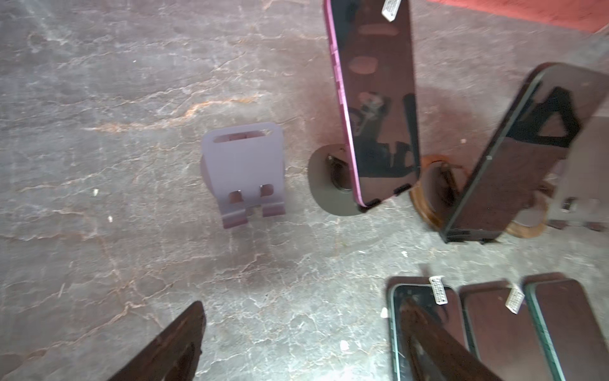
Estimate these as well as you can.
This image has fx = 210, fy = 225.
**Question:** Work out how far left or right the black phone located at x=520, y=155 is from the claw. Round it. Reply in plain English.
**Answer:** Laterally, the black phone located at x=520, y=155 lies away from the gripper tips by 18 cm right.

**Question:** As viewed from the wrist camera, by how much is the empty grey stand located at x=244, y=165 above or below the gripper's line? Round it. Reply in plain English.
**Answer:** The end-effector-frame vertical offset from the gripper line to the empty grey stand located at x=244, y=165 comes out to 3 cm up.

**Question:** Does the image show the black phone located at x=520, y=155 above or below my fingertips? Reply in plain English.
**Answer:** In the image, the black phone located at x=520, y=155 is above the fingertips.

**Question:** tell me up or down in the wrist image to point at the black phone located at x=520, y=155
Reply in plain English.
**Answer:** From the wrist cam's viewpoint, getting the tool on the black phone located at x=520, y=155 means going up.

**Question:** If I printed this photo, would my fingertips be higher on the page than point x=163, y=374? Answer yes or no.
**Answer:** Yes.

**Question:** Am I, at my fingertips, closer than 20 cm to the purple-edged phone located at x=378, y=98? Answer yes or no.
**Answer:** yes

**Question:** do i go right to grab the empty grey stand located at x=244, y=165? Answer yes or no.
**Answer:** no

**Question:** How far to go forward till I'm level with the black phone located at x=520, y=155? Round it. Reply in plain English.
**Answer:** Along where the gripper points, the separation between its tips and the black phone located at x=520, y=155 is 10 cm.

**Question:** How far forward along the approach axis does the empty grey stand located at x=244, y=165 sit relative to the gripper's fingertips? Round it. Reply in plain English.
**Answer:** The forward offset of the empty grey stand located at x=244, y=165 from the gripper's fingertips along the gripper's pointing direction is 10 cm.

